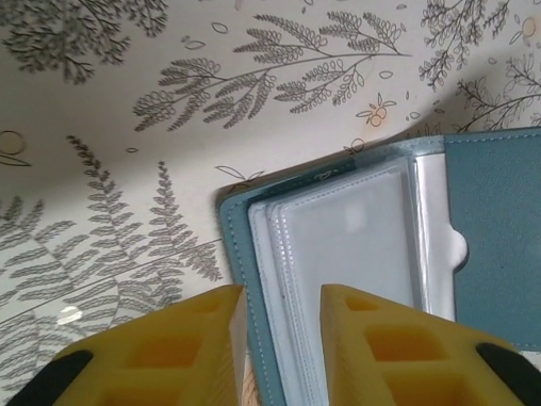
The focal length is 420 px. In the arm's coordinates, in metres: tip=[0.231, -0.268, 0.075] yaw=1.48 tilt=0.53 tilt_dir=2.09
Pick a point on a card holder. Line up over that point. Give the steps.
Card holder: at (528, 236)
Where the gripper would land: (209, 224)
Gap right in the image ≈ 0.124 m
Gap up in the image ≈ -0.015 m
Image right, in the arm's axes = (cos(yaw), sin(yaw)) = (cos(1.48), sin(1.48)) = (0.091, 0.996)
Image up, in the arm's axes = (-sin(yaw), cos(yaw)) = (-0.996, 0.091)
Move = gap right · image right + gap up · image up = 0.124 · (0.091, 0.996) + (-0.015) · (-0.996, 0.091) = (0.026, 0.122) m
Goal = tip + move = (0.231, -0.268) + (0.026, 0.122) = (0.257, -0.146) m
Length of the move = √(0.026² + 0.122²) = 0.125 m
Lined up to begin with (within 0.02 m)? 0.125 ≥ 0.02, so no
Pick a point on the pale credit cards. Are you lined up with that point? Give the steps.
Pale credit cards: at (342, 236)
Where the gripper would land: (209, 224)
Gap right in the image ≈ 0.048 m
Gap up in the image ≈ -0.009 m
Image right, in the arm's axes = (cos(yaw), sin(yaw)) = (cos(1.48), sin(1.48)) = (0.091, 0.996)
Image up, in the arm's axes = (-sin(yaw), cos(yaw)) = (-0.996, 0.091)
Move = gap right · image right + gap up · image up = 0.048 · (0.091, 0.996) + (-0.009) · (-0.996, 0.091) = (0.013, 0.047) m
Goal = tip + move = (0.231, -0.268) + (0.013, 0.047) = (0.244, -0.221) m
Length of the move = √(0.013² + 0.047²) = 0.049 m
Lined up (within 0.02 m)? 0.049 ≥ 0.02, so no
